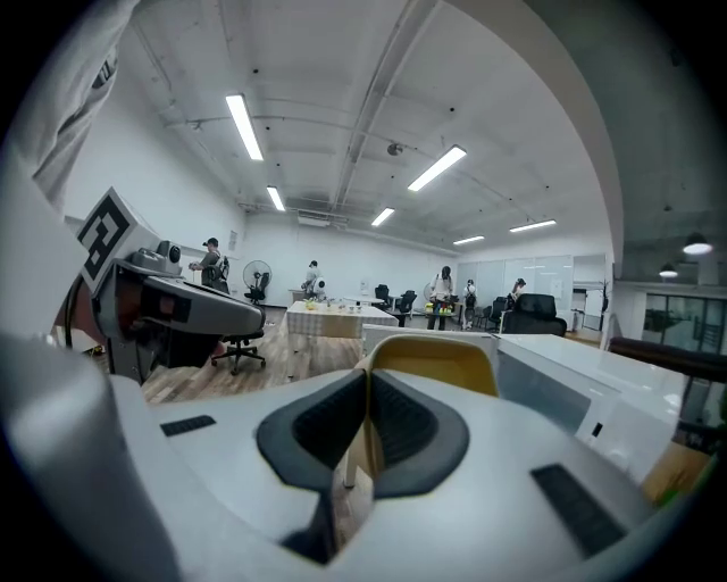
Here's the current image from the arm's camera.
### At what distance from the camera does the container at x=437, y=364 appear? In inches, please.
5.9

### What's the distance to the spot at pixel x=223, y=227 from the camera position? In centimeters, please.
326.5

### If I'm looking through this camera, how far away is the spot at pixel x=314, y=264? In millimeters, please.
4136

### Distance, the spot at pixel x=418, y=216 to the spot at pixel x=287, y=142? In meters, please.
4.174

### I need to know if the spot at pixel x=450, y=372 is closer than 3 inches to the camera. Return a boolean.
false

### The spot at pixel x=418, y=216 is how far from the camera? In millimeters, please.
5144

